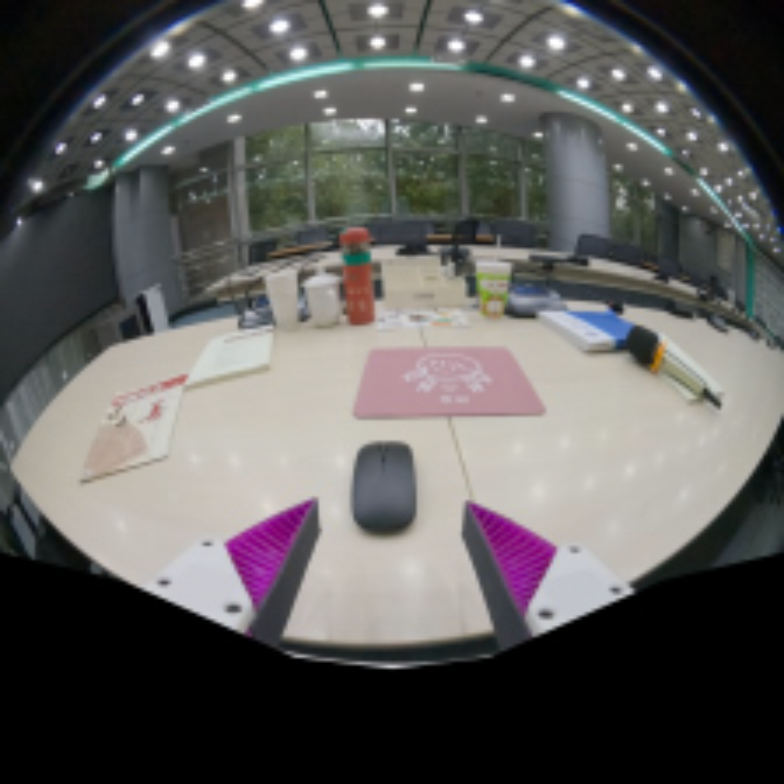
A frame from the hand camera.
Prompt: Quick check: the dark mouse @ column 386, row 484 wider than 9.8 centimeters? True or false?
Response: False

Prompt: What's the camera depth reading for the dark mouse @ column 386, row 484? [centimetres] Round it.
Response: 26 centimeters

